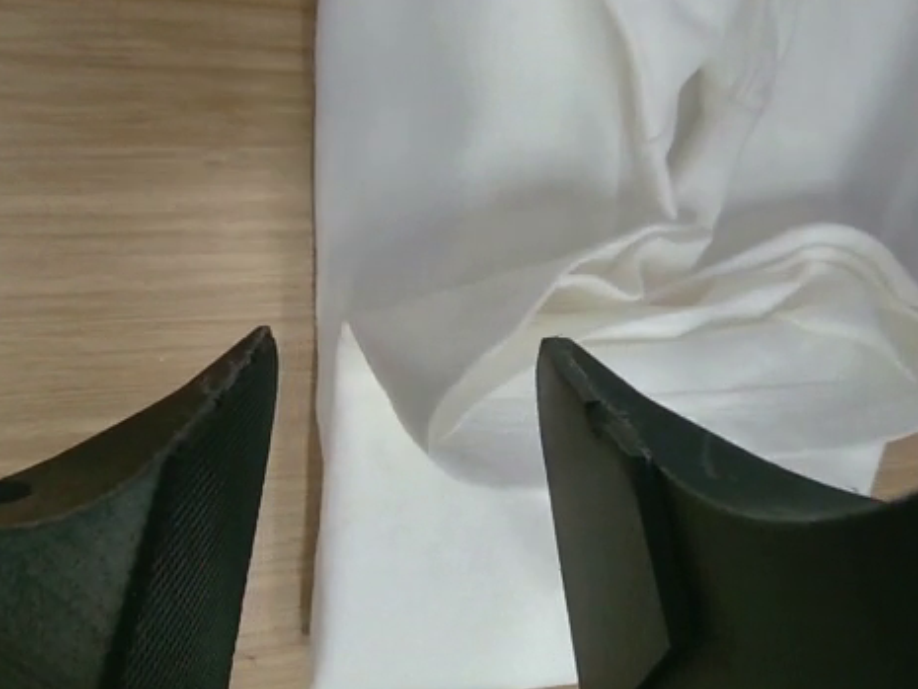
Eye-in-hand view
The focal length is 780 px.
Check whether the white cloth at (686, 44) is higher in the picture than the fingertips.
Yes.

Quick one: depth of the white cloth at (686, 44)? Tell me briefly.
Somewhere near 20.9 centimetres.

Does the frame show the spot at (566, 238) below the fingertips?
No.

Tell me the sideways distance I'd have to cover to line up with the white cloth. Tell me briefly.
Roughly 7.3 centimetres right.

